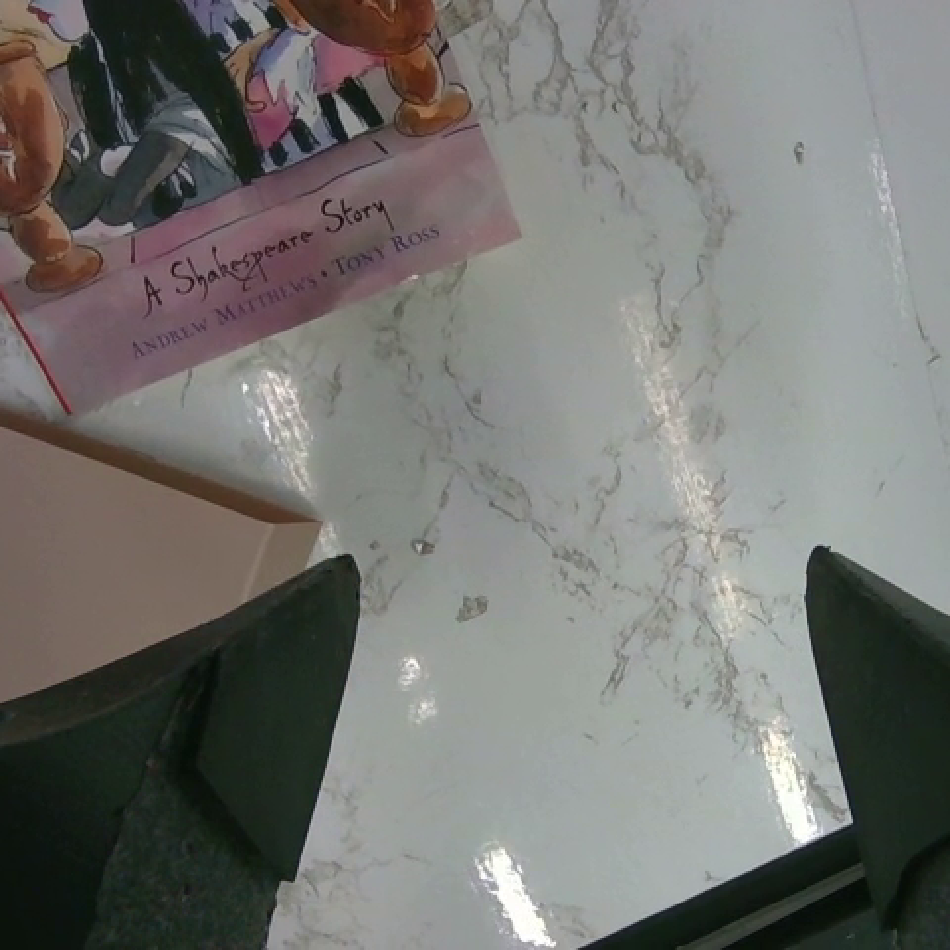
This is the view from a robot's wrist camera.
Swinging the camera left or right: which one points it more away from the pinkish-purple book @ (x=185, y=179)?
right
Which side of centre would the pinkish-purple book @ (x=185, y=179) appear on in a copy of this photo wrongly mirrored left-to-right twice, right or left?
left
